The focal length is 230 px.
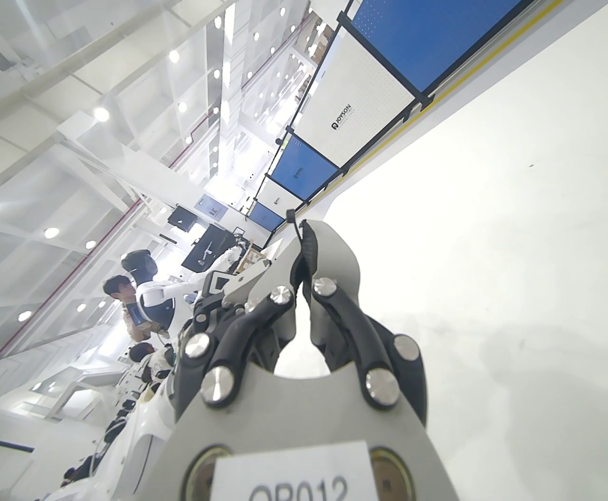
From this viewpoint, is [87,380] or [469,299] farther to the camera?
[87,380]

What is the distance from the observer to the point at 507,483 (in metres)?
0.123

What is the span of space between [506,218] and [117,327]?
749.2 cm

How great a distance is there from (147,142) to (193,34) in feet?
8.628

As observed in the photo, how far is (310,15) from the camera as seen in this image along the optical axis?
592.3 centimetres

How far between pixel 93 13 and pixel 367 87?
5.151 metres

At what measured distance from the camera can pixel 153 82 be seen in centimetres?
471.3

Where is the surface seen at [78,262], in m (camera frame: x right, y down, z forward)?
(-5.591, 0.566, 5.141)

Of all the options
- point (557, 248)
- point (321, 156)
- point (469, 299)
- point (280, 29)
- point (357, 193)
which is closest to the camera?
point (557, 248)

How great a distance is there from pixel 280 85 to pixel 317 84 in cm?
505.5

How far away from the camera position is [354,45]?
6.289ft

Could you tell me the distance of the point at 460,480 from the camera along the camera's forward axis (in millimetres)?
140

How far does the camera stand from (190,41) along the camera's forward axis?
4811 mm

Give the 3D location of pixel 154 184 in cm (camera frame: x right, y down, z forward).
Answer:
(-345.6, -125.1, 481.8)

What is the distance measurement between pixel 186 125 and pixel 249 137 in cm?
171.6

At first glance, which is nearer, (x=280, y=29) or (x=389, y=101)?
(x=389, y=101)

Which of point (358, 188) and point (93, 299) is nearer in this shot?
point (358, 188)

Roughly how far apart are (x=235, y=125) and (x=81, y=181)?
12.821 ft

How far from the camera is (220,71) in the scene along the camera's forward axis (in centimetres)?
578.1

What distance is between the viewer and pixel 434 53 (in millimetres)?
1749

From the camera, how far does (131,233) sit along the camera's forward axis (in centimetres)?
568.0

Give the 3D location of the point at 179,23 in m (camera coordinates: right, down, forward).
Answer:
(-2.647, -4.512, 4.385)

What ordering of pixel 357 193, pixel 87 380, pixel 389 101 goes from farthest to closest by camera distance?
pixel 87 380, pixel 389 101, pixel 357 193
